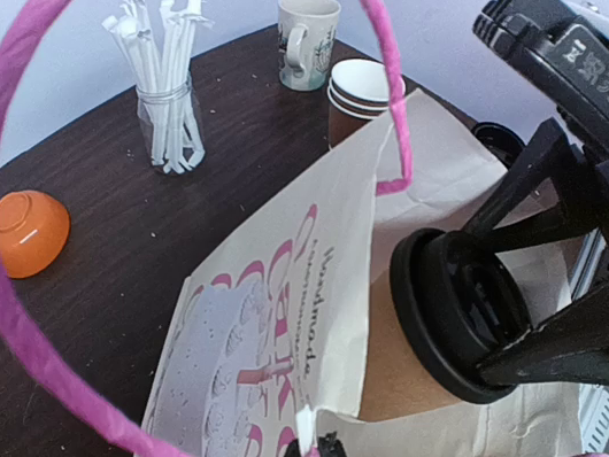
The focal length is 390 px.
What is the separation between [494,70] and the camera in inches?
22.68

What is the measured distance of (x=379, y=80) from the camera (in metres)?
0.431

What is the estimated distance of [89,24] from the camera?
0.462 m

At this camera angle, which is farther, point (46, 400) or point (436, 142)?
point (46, 400)

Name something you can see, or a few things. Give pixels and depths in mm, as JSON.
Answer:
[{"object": "orange bowl", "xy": [29, 232], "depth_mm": 362}, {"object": "printed mug", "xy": [307, 38], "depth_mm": 506}, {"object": "brown paper cup", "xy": [407, 366], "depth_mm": 150}]

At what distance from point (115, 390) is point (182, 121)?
0.985 feet

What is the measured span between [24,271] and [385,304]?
1.368ft

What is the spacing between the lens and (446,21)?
589 millimetres

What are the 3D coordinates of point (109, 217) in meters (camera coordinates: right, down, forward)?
(-0.236, -0.016, 0.429)

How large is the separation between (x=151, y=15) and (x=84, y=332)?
49.3cm

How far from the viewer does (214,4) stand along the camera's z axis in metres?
0.607

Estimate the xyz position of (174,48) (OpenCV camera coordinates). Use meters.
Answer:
(-0.124, -0.174, 0.330)

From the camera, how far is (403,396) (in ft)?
0.522

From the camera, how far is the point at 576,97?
0.255 ft

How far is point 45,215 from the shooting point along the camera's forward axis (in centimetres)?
38.1

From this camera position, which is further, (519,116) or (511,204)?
(519,116)

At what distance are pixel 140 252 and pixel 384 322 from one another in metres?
0.332

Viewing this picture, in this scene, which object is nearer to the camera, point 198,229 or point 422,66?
point 198,229
